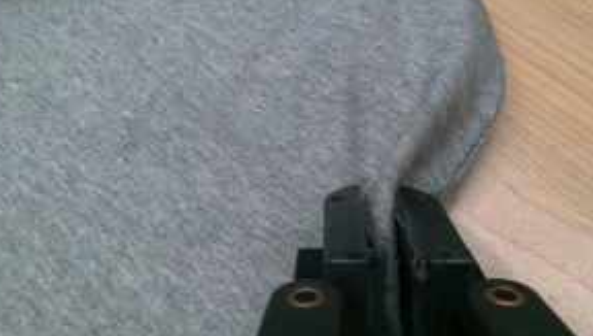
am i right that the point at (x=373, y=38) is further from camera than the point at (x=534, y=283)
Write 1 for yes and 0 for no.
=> 1
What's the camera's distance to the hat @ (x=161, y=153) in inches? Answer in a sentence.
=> The range from the camera to the hat @ (x=161, y=153) is 4.5 inches.
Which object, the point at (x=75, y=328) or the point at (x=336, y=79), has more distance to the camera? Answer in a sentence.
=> Between the point at (x=75, y=328) and the point at (x=336, y=79), the more distant from the lens is the point at (x=336, y=79).
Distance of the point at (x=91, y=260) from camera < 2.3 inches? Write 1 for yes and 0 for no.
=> 0
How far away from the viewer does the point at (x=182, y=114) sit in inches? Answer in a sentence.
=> From the lens, the point at (x=182, y=114) is about 4.8 inches away.
